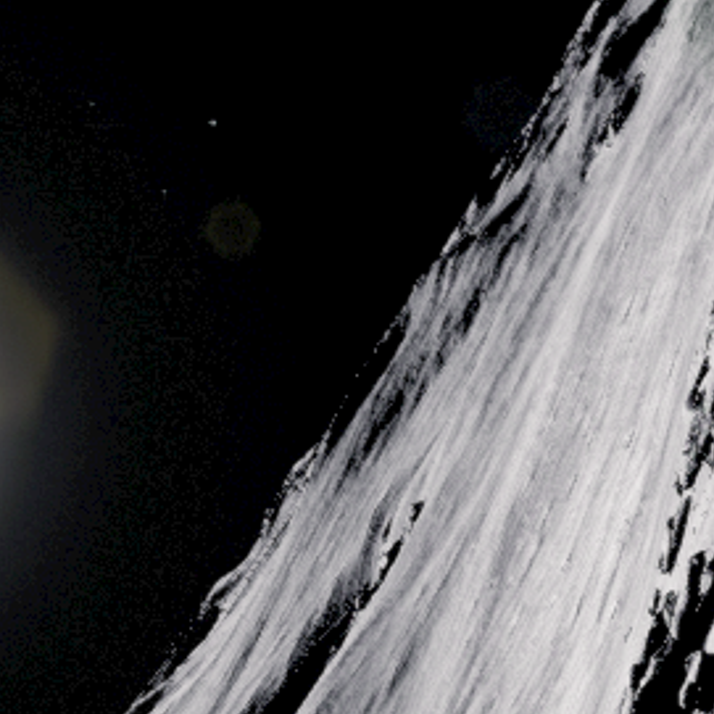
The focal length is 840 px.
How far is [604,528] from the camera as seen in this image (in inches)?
1091

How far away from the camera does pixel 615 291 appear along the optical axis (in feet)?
144

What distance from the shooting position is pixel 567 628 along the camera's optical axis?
2735 cm

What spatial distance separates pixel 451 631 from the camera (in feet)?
159

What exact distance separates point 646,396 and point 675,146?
2690 cm

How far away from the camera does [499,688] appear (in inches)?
1231

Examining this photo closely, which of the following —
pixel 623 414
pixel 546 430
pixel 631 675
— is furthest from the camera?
pixel 546 430

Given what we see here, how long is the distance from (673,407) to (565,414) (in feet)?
62.9

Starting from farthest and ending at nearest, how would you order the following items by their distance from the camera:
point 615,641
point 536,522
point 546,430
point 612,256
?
point 612,256
point 546,430
point 536,522
point 615,641

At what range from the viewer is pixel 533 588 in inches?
1325

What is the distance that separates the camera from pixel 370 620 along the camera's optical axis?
3172 inches

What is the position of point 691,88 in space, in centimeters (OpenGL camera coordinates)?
(2711, 2179, -6479)

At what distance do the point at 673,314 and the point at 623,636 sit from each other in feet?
40.5

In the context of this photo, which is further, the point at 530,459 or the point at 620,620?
the point at 530,459

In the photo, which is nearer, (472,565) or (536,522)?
(536,522)

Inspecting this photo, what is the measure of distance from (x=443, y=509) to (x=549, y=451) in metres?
39.9

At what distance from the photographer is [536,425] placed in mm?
51898

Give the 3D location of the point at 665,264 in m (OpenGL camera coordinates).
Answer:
(12.56, 3.99, -34.10)

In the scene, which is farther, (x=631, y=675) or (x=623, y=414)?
(x=623, y=414)

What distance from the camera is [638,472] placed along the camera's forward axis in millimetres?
26111

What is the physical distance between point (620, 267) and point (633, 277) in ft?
17.7

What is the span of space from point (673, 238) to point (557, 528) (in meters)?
12.4

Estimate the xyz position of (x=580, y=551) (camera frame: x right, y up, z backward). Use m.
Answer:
(7.42, -5.96, -29.69)
